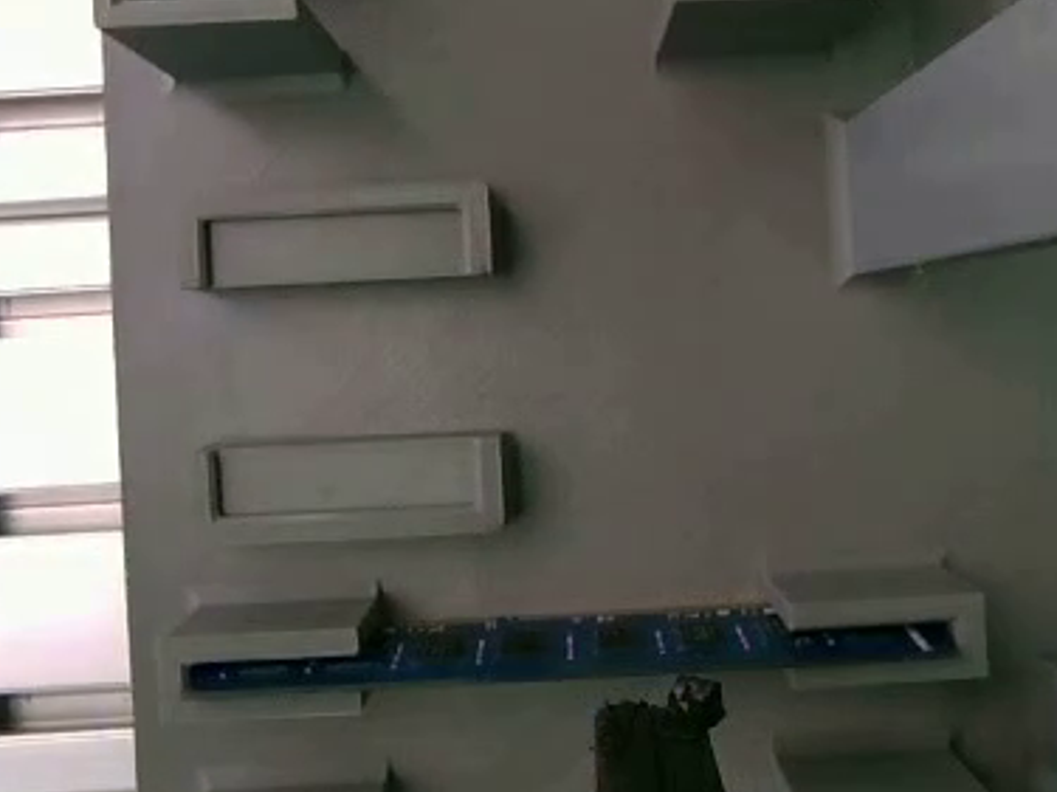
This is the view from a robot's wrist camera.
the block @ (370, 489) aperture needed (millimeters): 19
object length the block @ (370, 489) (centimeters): 5.5
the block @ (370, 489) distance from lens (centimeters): 20.9
